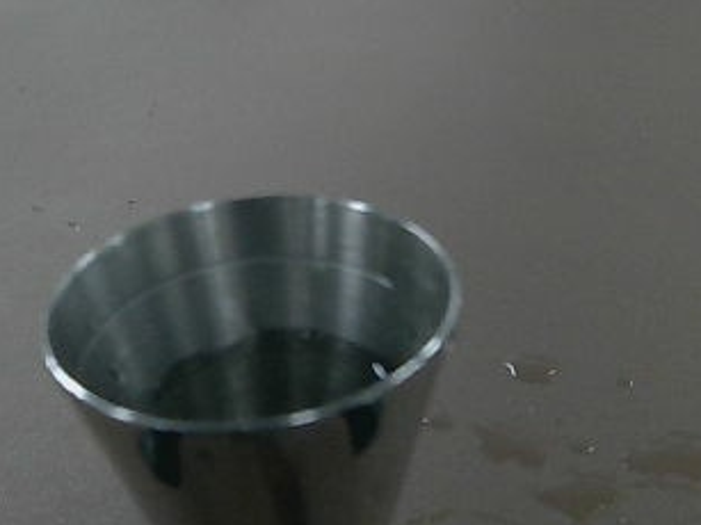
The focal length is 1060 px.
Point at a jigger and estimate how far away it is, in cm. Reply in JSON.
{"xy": [247, 345], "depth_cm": 14.4}
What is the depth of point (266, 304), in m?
0.14
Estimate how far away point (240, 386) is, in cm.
14.4
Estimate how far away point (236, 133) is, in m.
0.44
